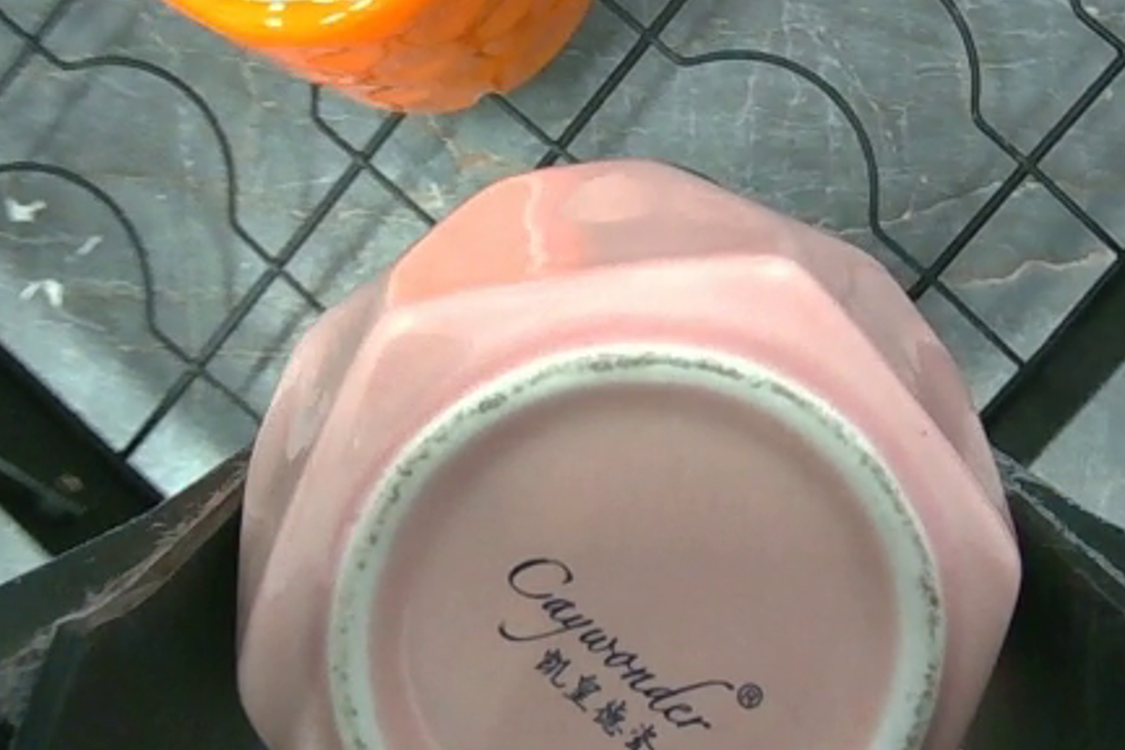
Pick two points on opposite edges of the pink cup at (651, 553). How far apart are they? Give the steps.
Actual span ≈ 6.3 cm
Opposite edges: (243, 553), (1014, 553)
Span in the image = 1014 - 243 = 771 px
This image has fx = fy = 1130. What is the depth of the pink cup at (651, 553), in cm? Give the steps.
Distance from the camera = focal length * actual span / span in the image = 1130 * 6.3 / 771 = 9.2 cm
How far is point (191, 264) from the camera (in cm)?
31.4
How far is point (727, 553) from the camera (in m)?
0.09
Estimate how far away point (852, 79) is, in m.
0.29
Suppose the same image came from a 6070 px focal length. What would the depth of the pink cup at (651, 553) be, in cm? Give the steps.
Distance from the camera = focal length * actual span / span in the image = 6070 * 6.3 / 771 = 49.6 cm
